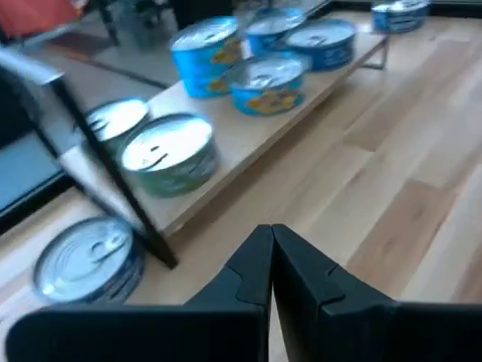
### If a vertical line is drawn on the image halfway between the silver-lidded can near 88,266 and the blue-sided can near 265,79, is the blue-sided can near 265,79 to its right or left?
Right.

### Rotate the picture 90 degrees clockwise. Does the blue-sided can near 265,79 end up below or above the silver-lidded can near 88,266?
Below.

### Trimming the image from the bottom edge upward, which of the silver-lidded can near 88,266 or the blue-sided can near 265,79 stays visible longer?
The blue-sided can.

